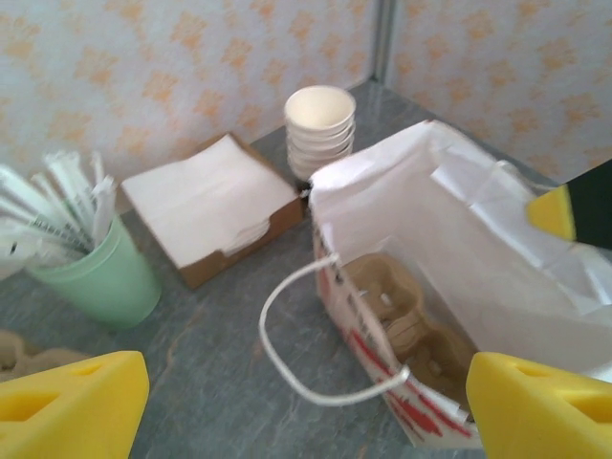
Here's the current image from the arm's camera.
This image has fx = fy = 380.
Given 13 inches, is the spot at (287, 84) nearer the camera than that? Write 1 for yes and 0 for no.
0

which one closer to camera, the spot at (155, 127) or the spot at (429, 255)?
the spot at (429, 255)

How far into the scene is the spot at (216, 290), counting from the camera?
approximately 21.3 inches

Compare the depth of the spot at (323, 129) and the spot at (148, 194); which is closer to the camera?
the spot at (323, 129)

